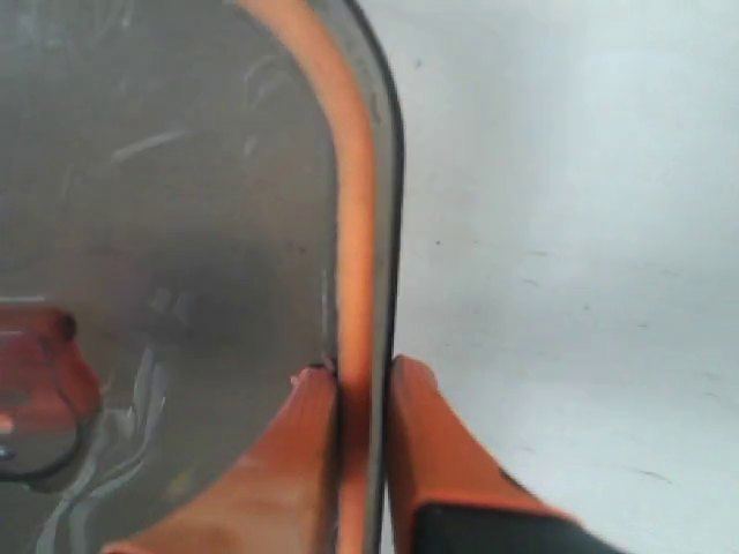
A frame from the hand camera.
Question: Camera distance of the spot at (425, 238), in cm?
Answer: About 15.5 cm from the camera.

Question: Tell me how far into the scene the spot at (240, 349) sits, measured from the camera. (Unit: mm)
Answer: 158 mm or so.

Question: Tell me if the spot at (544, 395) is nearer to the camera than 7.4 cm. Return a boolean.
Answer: false

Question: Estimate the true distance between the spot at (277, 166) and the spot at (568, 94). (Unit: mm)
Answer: Estimated: 75 mm.

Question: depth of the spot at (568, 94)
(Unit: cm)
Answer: Roughly 14.4 cm from the viewpoint.

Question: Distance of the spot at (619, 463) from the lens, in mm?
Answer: The depth is 201 mm.

